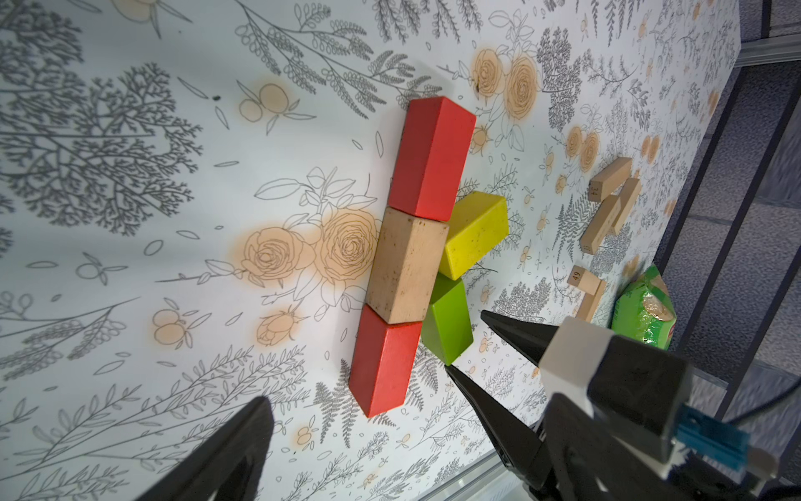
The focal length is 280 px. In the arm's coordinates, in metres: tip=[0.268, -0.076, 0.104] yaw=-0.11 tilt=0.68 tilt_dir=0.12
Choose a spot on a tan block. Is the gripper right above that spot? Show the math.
Tan block: pixel (407, 264)
Spot straight below the gripper: (310, 302)
Gap right in the picture ≈ 0.046 m
Gap up in the picture ≈ 0.020 m
Picture right, in the arm's axes = (cos(yaw), sin(yaw)) = (cos(-0.11), sin(-0.11)) = (0.994, -0.110)
Picture up, in the arm's axes = (-sin(yaw), cos(yaw)) = (0.110, 0.994)
Move = gap right × picture right + gap up × picture up = 0.046 × (0.994, -0.110) + 0.020 × (0.110, 0.994) = (0.048, 0.015) m
Goal = tip + move = (0.268, -0.076) + (0.048, 0.015) = (0.316, -0.061) m
Distance to move = √(0.048² + 0.015²) = 0.050 m
Lined up (within 0.02 m)? 0.050 ≥ 0.02, so no
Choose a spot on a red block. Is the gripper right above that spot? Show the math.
Red block: pixel (431, 158)
Spot straight below the gripper: (310, 302)
Gap right in the picture ≈ 0.060 m
Gap up in the picture ≈ 0.073 m
Picture right, in the arm's axes = (cos(yaw), sin(yaw)) = (cos(-0.11), sin(-0.11)) = (0.994, -0.110)
Picture up, in the arm's axes = (-sin(yaw), cos(yaw)) = (0.110, 0.994)
Move = gap right × picture right + gap up × picture up = 0.060 × (0.994, -0.110) + 0.073 × (0.110, 0.994) = (0.068, 0.066) m
Goal = tip + move = (0.268, -0.076) + (0.068, 0.066) = (0.336, -0.010) m
Distance to move = √(0.068² + 0.066²) = 0.095 m
Lined up (within 0.02 m)? 0.095 ≥ 0.02, so no
